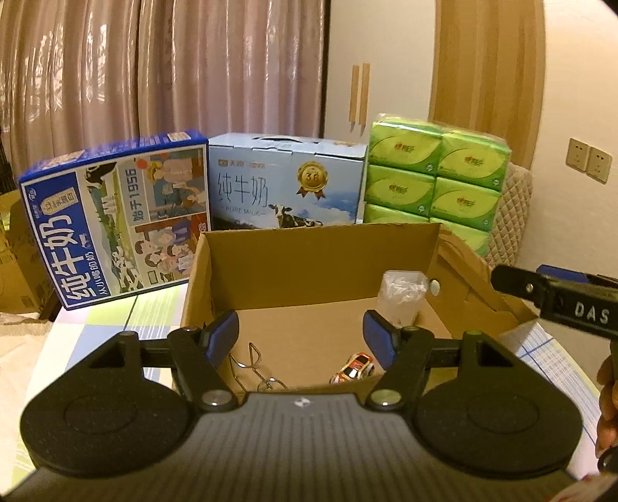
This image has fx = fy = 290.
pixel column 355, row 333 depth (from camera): 37 centimetres
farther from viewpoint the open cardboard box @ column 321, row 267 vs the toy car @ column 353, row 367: the open cardboard box
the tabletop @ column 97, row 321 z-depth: 34 centimetres
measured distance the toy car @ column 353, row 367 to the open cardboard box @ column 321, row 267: 14 centimetres
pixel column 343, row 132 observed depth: 109 centimetres
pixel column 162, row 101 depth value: 106 centimetres
